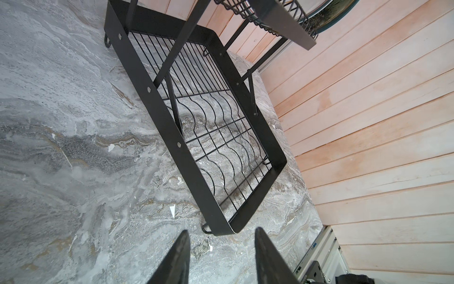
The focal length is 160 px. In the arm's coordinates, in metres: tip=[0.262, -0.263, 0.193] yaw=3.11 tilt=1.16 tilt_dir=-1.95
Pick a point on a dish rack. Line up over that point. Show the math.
Dish rack: at (227, 127)
Going straight down, the gripper lands at: (137, 249)
Offset right in the picture ≈ 0.158 m
Offset up in the picture ≈ 0.267 m
Picture right, in the arm's axes = (cos(yaw), sin(yaw)) = (cos(3.11), sin(3.11)) = (-1.000, 0.032)
Picture up, in the arm's axes = (-sin(yaw), cos(yaw)) = (-0.032, -1.000)
Move = offset right * picture right + offset up * picture up = 0.158 * (-1.000, 0.032) + 0.267 * (-0.032, -1.000) = (-0.167, -0.262) m
New position = tip + move = (0.262, -0.263) + (-0.167, -0.262) = (0.095, -0.525) m
Distance to move = sqrt((-0.167)^2 + (-0.262)^2) = 0.311 m
Lined up to begin with (within 0.02 m)? 0.311 >= 0.02, so no
